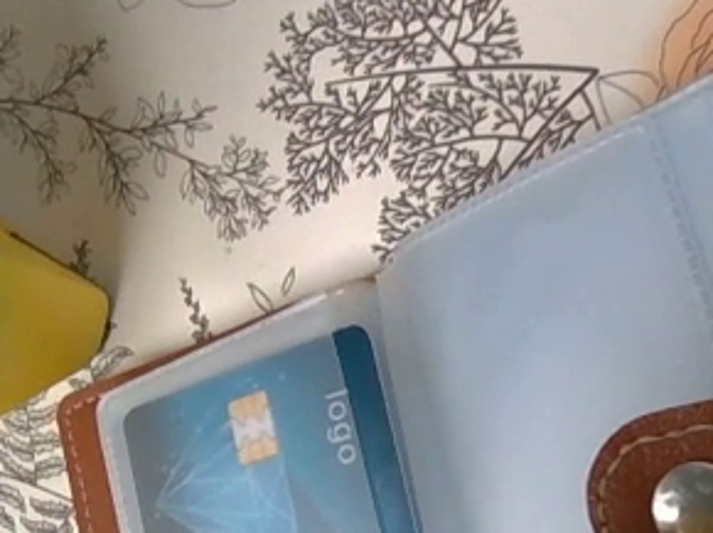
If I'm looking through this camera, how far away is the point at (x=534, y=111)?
15.2 cm
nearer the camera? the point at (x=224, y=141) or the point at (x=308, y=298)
The point at (x=308, y=298)
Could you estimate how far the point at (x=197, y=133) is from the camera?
19.2 cm
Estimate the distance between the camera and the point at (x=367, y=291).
15.4 cm
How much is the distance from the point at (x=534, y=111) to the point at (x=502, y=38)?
1.4 cm
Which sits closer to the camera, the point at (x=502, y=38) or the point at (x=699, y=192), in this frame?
The point at (x=699, y=192)
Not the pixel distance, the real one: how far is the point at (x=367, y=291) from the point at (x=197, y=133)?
5.6 cm
